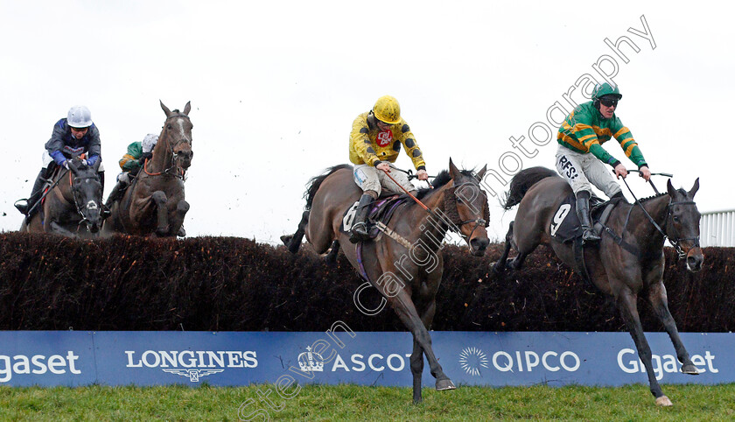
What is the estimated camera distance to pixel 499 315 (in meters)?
15.3

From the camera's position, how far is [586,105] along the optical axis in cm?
1483

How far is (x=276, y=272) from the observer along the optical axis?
14.7 meters

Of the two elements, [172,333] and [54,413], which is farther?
[172,333]

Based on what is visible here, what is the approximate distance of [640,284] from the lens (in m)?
13.2

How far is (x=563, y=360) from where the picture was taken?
14.7 metres

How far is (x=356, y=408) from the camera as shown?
12.0 metres

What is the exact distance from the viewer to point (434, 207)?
12.5 metres

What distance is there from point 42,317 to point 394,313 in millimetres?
3535

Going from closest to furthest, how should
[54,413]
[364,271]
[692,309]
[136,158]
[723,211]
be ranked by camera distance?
1. [54,413]
2. [364,271]
3. [692,309]
4. [136,158]
5. [723,211]

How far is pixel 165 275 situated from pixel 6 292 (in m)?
1.47

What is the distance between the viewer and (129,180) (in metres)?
19.4

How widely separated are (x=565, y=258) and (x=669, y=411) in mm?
3051

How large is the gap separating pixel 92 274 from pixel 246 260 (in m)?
1.48

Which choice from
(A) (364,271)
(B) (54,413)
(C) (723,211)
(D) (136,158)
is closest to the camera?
(B) (54,413)

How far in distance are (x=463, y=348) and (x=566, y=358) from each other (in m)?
1.00

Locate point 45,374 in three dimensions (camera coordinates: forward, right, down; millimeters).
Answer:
(12961, -2672, 1356)

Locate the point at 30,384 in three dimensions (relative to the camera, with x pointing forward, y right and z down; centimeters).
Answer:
(1282, -277, 143)

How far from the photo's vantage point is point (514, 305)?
50.2ft

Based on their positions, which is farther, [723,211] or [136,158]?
[723,211]

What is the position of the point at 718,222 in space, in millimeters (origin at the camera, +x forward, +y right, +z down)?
(27891, 6281, 211)

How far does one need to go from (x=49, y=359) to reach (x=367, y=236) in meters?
2.86
